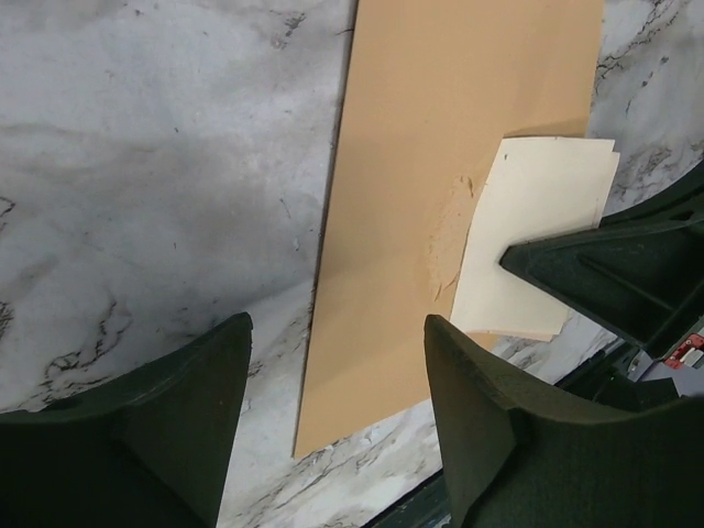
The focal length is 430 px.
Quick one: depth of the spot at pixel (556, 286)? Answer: 22.4 cm
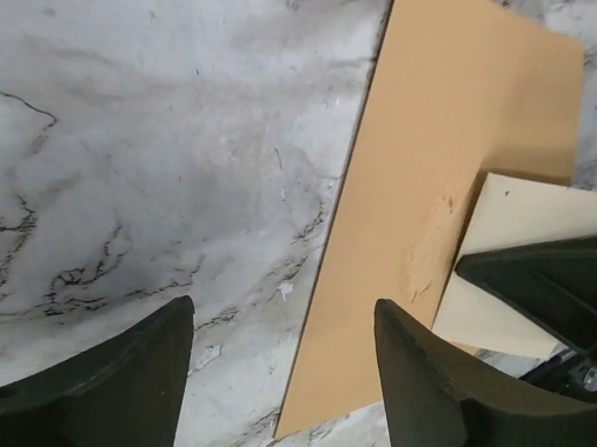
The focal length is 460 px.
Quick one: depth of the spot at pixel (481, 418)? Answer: 6.0 cm
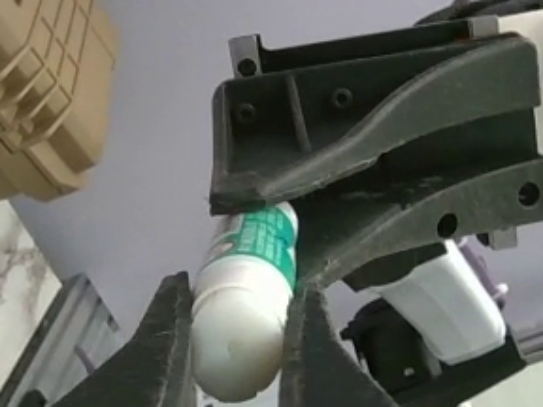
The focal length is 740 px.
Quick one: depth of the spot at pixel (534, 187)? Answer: 23.8 cm
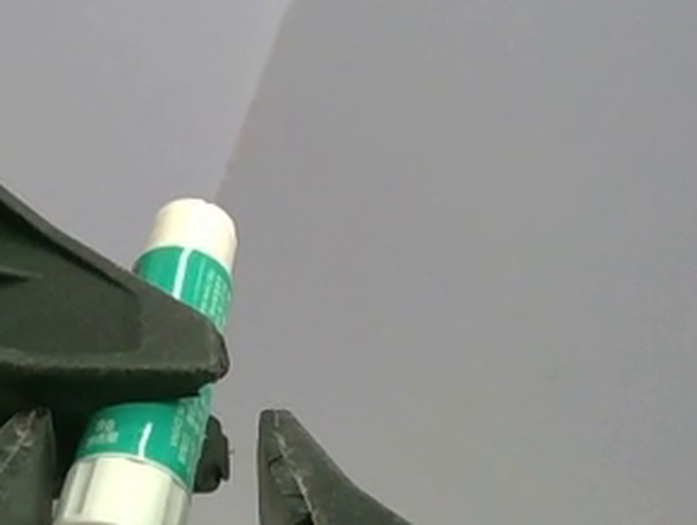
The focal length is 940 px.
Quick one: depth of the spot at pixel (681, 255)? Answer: 58.7 cm
